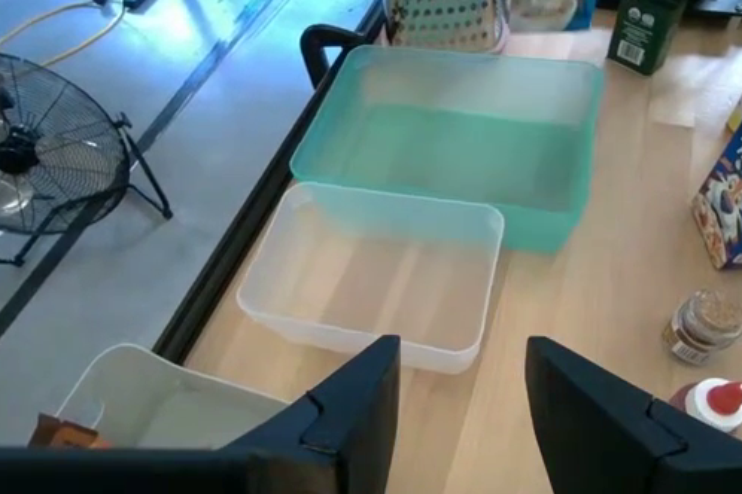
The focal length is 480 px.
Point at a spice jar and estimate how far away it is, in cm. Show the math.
Pixel: (705, 326)
Edge pixels: (675, 355), (730, 301)
Apparent size = sqrt((730 - 675)^2 + (355 - 301)^2) = 77 px
Actual size ≈ 5.7 cm
Depth = focal length * actual size / apparent size = 480 * 5.7 / 77 = 35.5 cm
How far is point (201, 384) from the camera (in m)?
0.357
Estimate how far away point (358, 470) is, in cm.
6.7
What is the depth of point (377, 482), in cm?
8.3
